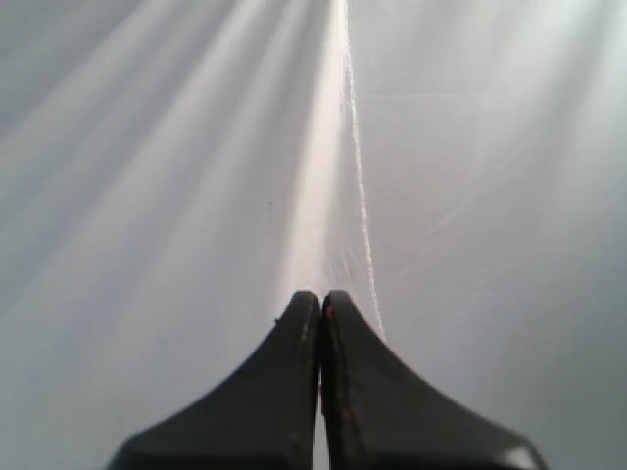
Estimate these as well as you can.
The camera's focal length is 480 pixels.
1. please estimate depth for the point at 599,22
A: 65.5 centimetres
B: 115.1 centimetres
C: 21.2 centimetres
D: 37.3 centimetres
A
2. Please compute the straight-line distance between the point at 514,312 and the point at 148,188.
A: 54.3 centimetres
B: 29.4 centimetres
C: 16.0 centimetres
A
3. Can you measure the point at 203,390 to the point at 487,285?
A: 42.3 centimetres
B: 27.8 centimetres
A
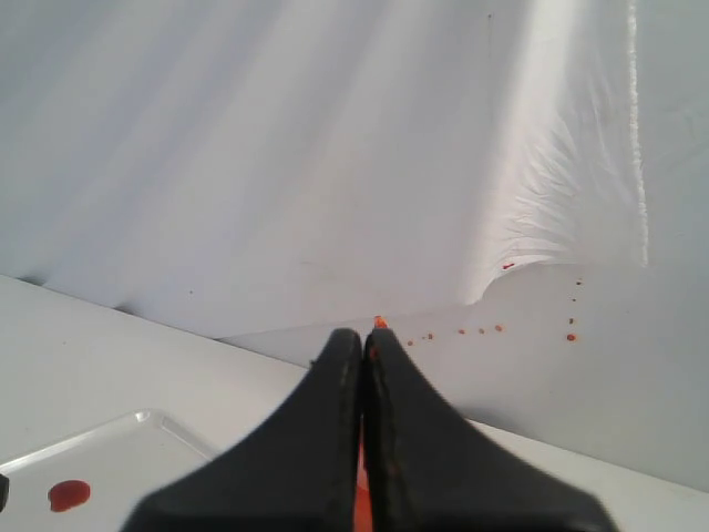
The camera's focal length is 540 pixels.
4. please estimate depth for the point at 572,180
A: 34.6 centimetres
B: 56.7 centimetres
B
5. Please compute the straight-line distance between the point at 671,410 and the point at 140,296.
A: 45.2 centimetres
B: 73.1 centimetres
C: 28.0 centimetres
B
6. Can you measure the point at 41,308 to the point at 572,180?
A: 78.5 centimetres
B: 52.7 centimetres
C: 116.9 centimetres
A
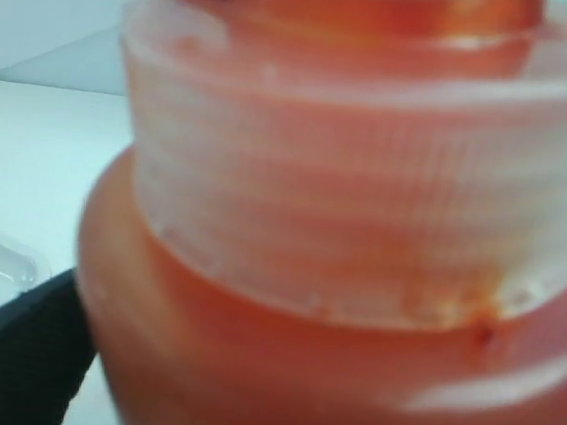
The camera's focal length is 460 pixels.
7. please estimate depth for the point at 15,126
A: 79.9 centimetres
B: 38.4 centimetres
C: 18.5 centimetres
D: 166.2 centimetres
B
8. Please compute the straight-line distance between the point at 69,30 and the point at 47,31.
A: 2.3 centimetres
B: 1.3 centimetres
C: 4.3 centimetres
A
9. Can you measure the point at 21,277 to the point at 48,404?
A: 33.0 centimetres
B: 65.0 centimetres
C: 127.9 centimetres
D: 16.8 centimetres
D
